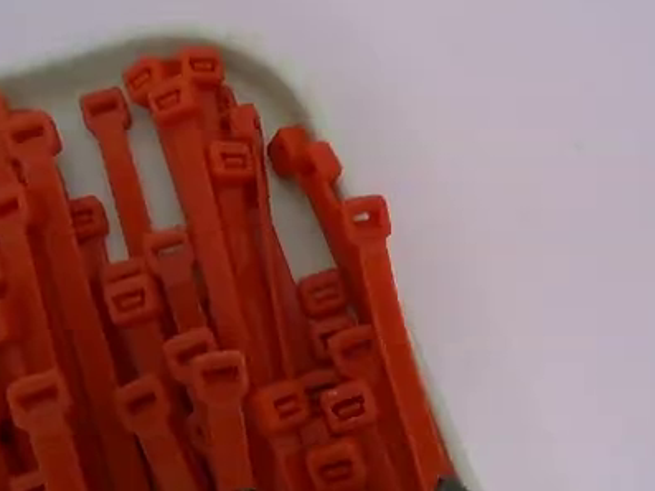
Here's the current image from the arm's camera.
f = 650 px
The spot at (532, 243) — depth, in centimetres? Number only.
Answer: 14.4
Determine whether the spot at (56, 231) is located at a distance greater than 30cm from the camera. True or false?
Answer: false
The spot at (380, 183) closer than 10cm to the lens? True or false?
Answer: false
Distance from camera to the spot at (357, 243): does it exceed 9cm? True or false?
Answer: true
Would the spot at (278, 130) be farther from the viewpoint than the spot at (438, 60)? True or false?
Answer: false
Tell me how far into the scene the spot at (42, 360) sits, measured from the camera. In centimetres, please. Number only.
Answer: 11.5
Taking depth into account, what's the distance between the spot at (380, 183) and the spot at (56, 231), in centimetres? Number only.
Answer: 6.8
